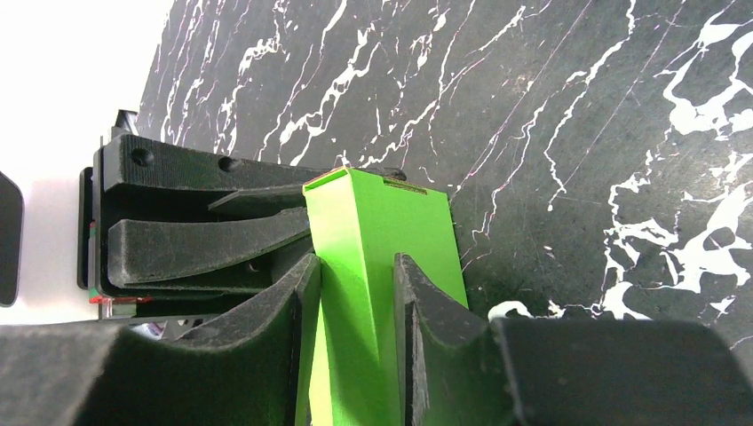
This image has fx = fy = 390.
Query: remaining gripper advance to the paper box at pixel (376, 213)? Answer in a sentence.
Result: Along where the gripper points, the separation between its tips and the paper box at pixel (376, 213) is 1.6cm.
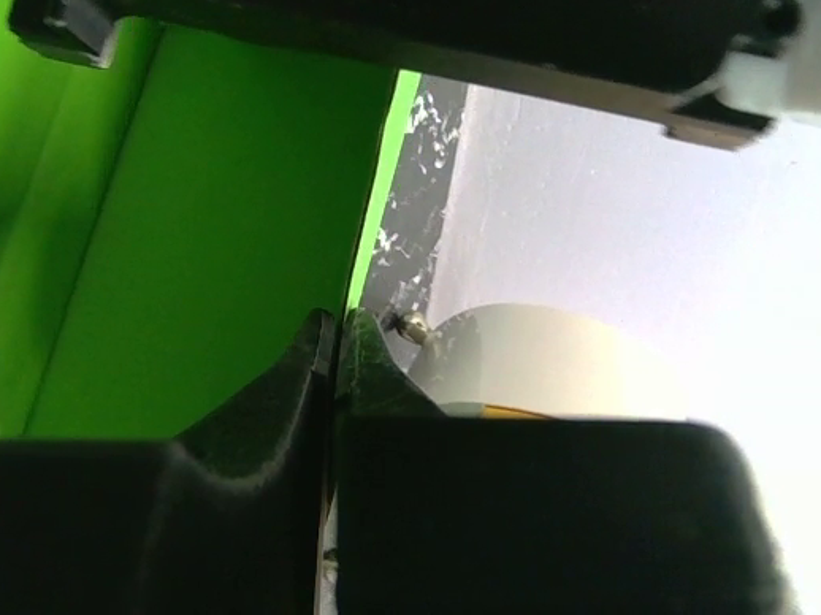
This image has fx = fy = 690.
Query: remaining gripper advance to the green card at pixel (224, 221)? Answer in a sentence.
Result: Along where the gripper points, the separation between its tips and the green card at pixel (224, 221) is 3.2cm.
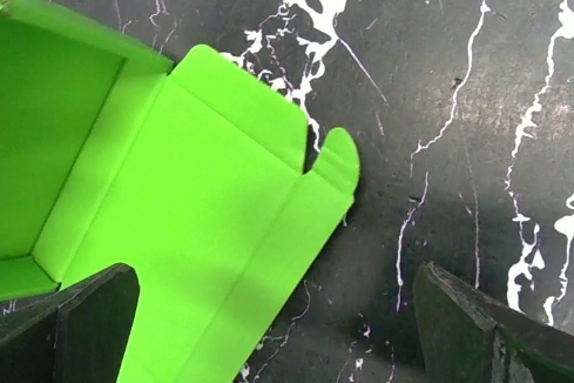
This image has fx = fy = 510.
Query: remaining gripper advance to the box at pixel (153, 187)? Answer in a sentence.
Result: Along where the gripper points, the separation between its tips and the box at pixel (153, 187) is 7.5cm.
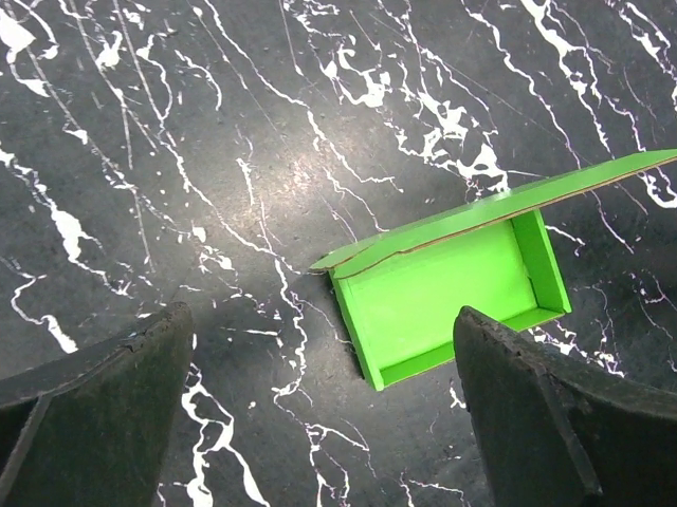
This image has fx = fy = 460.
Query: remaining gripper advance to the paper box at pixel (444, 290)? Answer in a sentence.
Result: Along where the gripper points, the separation between its tips and the paper box at pixel (444, 290) is 8.2cm.
